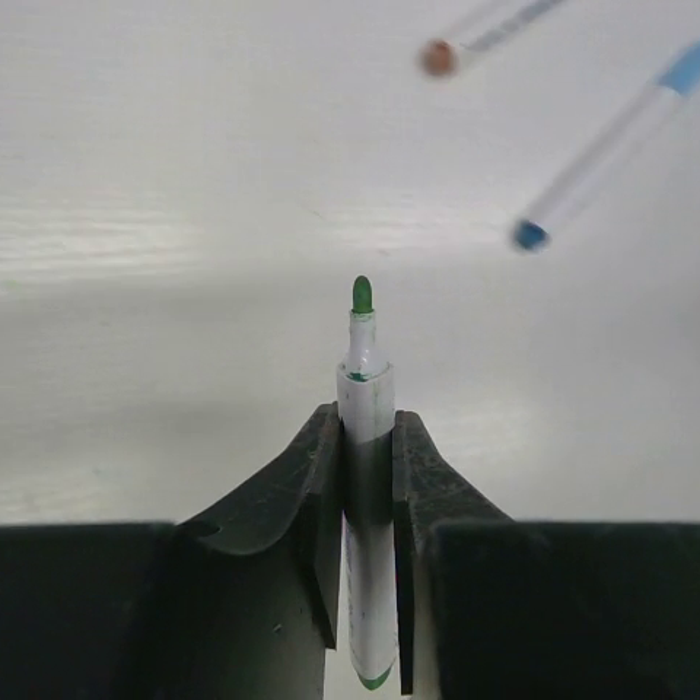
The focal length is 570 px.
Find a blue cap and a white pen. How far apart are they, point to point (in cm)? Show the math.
Blue cap: at (530, 236), depth ≈ 23.9 cm
White pen: at (659, 101), depth ≈ 24.9 cm
Gap in the image plane ≈ 8.6 cm
Depth gap = 24.9 − 23.9 = 1.0 cm
Straight-line distance = √(gap in the image plane² + depth gap²) = √(8.6² + 1.0²) = 8.7 cm
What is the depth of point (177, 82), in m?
0.20
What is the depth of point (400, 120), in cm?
22.0
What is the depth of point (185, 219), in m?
0.20
